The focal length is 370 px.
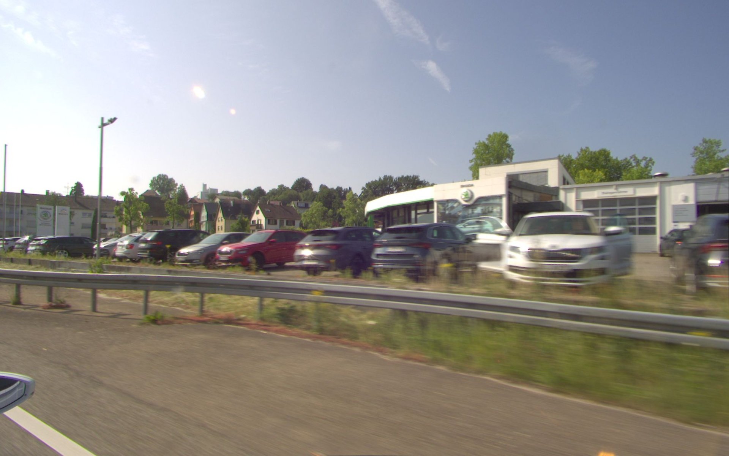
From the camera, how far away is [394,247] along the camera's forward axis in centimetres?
895

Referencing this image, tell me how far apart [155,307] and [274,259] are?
5.72 m

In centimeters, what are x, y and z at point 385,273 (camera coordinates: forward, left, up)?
(769, -44, -76)

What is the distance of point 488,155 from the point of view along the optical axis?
2554 inches

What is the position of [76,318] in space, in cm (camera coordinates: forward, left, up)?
(713, 552, -153)

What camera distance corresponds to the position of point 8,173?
91.0ft

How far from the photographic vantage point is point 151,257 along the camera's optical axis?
1666 centimetres

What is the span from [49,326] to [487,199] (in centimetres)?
2170

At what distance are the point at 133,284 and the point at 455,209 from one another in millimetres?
20546

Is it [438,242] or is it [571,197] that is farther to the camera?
[571,197]

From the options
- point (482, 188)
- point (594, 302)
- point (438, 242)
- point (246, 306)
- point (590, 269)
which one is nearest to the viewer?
point (594, 302)

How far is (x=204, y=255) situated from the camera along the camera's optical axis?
14.7 metres

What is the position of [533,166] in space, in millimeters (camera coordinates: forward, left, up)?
(43528, -19708, 7691)

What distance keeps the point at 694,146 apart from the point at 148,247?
3147 inches

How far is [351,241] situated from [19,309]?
764 cm

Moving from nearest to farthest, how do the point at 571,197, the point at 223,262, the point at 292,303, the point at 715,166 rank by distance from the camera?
the point at 292,303 → the point at 223,262 → the point at 571,197 → the point at 715,166

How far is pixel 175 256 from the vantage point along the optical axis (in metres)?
14.1

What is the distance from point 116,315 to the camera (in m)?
7.52

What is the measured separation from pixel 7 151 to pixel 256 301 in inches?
1246

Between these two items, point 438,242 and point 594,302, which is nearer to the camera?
point 594,302

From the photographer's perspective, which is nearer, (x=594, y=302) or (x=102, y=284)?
(x=594, y=302)

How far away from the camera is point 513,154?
68678mm

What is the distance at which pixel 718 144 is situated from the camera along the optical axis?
5835 centimetres
